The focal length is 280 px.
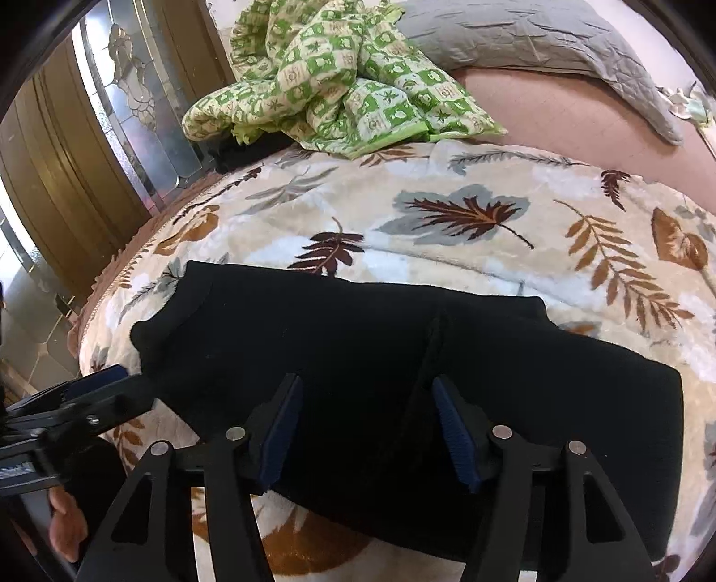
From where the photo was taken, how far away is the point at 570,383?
103 mm

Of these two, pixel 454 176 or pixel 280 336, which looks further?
pixel 454 176

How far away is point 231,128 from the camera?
1.669 ft

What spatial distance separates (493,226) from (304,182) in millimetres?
272

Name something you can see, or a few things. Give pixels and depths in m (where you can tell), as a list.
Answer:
- green checked cloth [331, 75]: 0.318 m
- grey pillow [537, 35]

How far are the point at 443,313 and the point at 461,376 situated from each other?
36 mm

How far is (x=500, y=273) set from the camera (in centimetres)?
19.1

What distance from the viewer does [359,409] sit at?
0.416ft

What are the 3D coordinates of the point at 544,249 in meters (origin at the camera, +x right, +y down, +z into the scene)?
(0.159, -0.052, 0.203)

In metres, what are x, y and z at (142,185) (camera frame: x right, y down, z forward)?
(-0.791, -0.439, 0.670)

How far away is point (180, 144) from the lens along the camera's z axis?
0.737 meters

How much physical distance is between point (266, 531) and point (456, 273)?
8.54 inches

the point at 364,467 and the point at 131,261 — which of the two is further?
the point at 131,261

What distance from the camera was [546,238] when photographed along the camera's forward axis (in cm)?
21.1

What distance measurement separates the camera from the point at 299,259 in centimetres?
25.2

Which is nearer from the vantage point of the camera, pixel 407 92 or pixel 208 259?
pixel 208 259

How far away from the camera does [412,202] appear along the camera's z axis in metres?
0.283

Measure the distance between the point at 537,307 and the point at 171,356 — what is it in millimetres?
253
